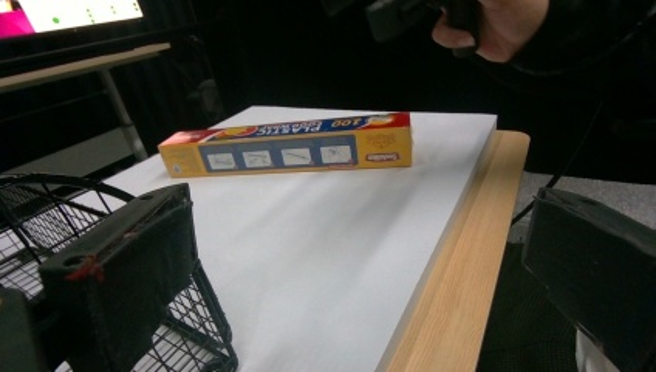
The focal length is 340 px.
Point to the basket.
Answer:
[48,203]

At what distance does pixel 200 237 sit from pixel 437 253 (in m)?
0.235

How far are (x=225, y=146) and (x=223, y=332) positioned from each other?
0.958 feet

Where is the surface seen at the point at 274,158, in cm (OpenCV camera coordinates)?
(-7.1, -3.6, 44.5)

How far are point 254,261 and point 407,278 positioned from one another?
136 mm

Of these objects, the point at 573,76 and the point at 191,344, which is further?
the point at 573,76

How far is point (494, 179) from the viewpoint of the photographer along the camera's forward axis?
39.6cm

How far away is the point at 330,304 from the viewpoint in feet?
0.820

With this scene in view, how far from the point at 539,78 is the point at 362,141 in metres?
0.194

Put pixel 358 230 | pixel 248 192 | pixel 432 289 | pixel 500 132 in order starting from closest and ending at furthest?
1. pixel 432 289
2. pixel 358 230
3. pixel 248 192
4. pixel 500 132

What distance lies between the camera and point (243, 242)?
0.331 meters

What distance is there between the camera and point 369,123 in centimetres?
41.9

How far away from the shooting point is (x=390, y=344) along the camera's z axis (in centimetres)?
22.0

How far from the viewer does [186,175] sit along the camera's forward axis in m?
0.488

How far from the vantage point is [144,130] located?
1.717 metres

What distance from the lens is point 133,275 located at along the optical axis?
0.201ft

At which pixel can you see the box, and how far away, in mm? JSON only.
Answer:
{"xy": [285, 148], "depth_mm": 433}

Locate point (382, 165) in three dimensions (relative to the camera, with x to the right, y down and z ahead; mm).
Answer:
(68, -27, 421)

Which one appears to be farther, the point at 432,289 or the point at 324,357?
the point at 432,289
